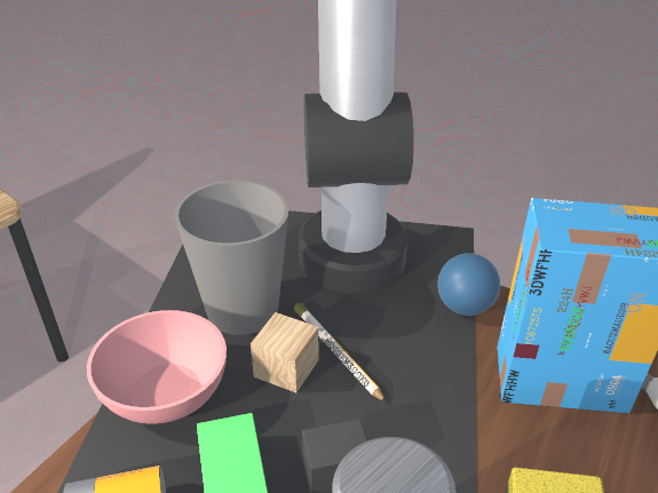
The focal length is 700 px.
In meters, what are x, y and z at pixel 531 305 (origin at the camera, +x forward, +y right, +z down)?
(0.492, 0.145, 0.042)

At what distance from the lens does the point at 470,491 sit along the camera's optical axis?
49.6 centimetres

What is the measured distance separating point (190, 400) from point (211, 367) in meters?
0.06

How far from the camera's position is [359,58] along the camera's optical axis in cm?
55.5

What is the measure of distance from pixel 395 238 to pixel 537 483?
0.28m

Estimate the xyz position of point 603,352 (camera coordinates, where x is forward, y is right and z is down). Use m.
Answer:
(0.512, 0.206, 0.080)

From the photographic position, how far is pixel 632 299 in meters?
0.48

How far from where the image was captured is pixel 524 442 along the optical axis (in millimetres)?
530

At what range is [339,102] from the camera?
0.57 meters

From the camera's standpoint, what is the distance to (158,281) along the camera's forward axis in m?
2.03

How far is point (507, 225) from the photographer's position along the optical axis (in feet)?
7.37

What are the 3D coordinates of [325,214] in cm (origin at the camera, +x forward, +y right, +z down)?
(64.9, -0.3, -2.9)

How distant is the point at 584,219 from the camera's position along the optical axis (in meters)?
0.49

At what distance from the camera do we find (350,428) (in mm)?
497
